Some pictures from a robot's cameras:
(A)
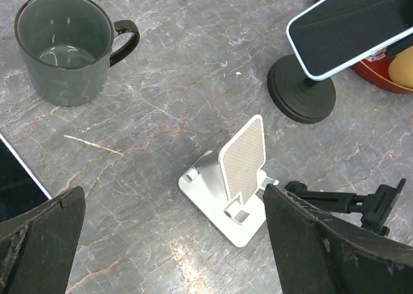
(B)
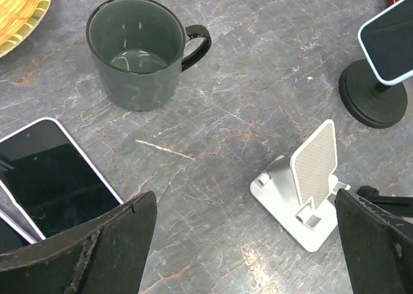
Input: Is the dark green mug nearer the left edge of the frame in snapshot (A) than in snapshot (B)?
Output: yes
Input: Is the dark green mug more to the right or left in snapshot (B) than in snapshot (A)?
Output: right
